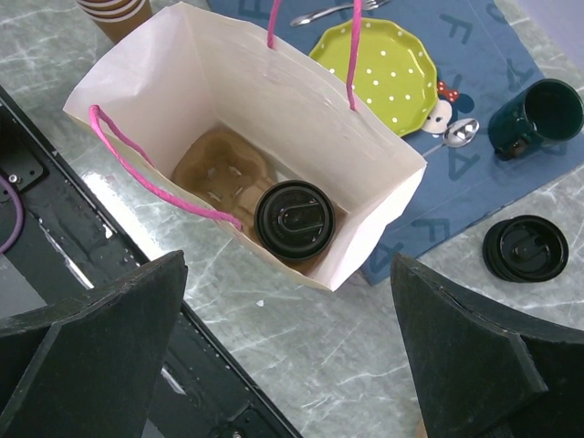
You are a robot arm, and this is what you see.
I need to know which of the spot at pixel (x=299, y=219) and the spot at pixel (x=535, y=199) is farther from the camera. Reply in plain English.
The spot at pixel (x=535, y=199) sits farther back.

Which of the spot at pixel (x=419, y=249) and the spot at pixel (x=168, y=105) is at the front, depth-wise? Reply in plain English.
Pretty sure it's the spot at pixel (x=168, y=105).

What's the z-distance of the spot at pixel (x=413, y=57) from the camera in millimeters? A rough figure will do. Reply in plain English.
It's 545 millimeters away.

Please report the distance between the lens and the spot at pixel (x=508, y=67). [millimeters] A rough figure will do. Reply in plain English.
Around 568 millimeters.

how far is it the spot at pixel (x=299, y=219) to the spot at pixel (x=168, y=105)
[millimeters] A rough figure will do. Reply in plain English.
About 169 millimeters apart.

How far is it from the spot at pixel (x=413, y=57) over to the spot at pixel (x=535, y=199) in millimeters? A rough figure will do. Reply in plain English.
Just about 287 millimeters.

What is the distance between the camera and the spot at pixel (x=368, y=293) in millimeters? A rough figure will do. Reply in plain English.
Looks like 502 millimeters.

